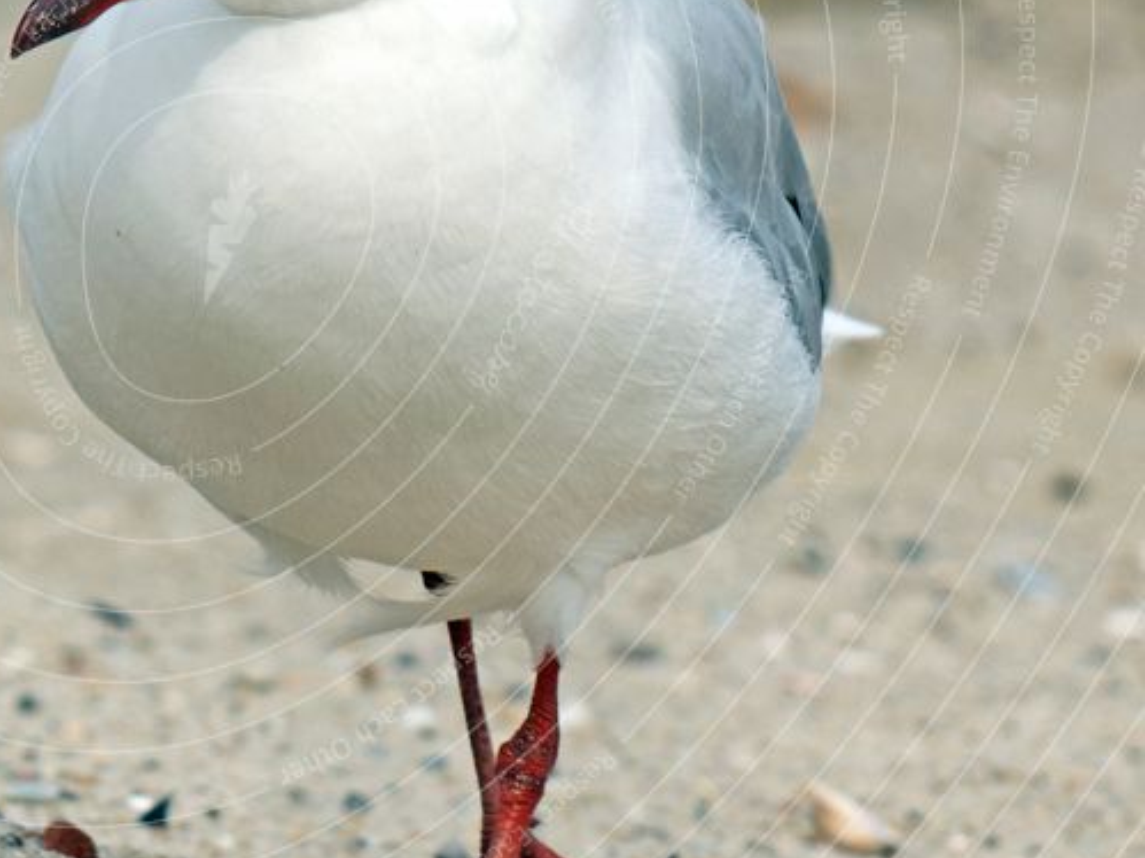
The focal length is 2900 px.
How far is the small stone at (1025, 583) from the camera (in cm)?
759.0
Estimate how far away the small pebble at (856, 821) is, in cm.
645.3
